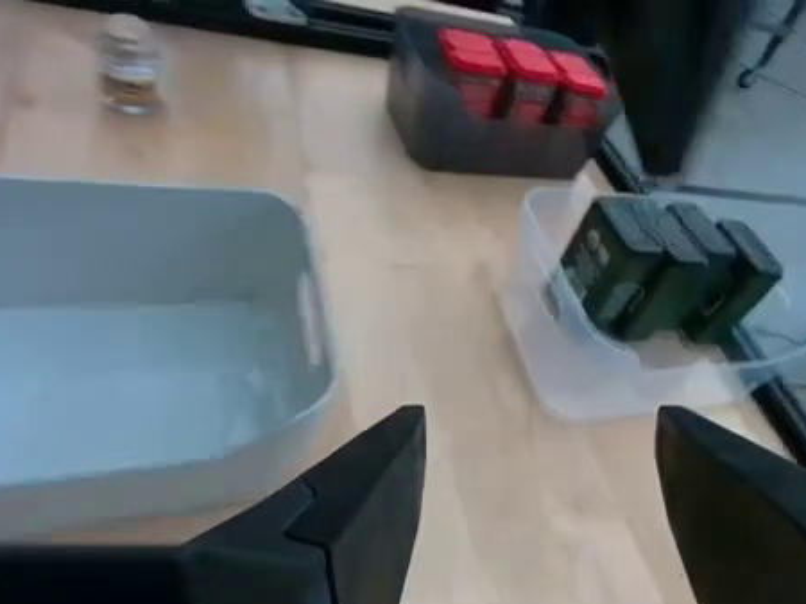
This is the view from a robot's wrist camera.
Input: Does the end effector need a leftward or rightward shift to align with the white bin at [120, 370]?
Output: Left.
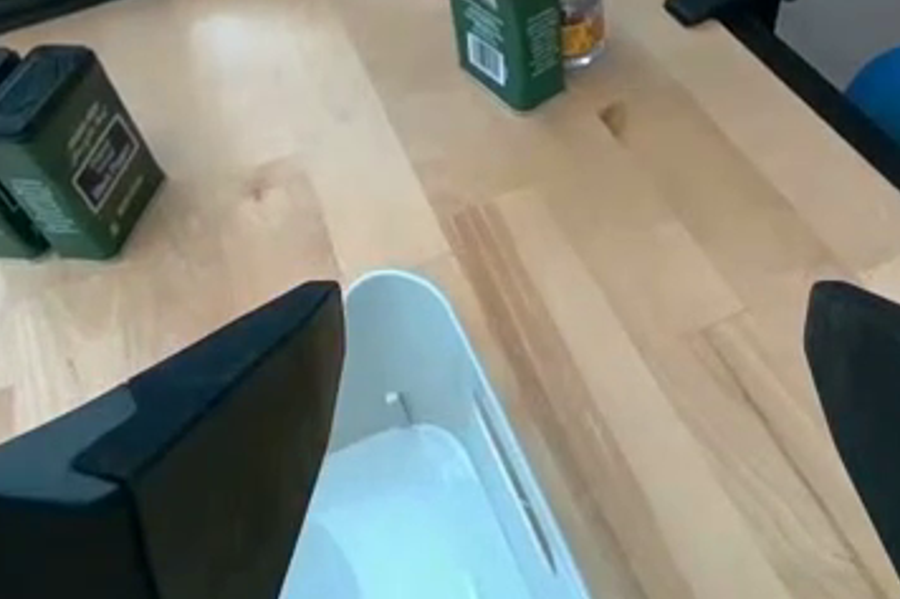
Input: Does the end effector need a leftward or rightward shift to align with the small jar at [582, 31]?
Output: Right.
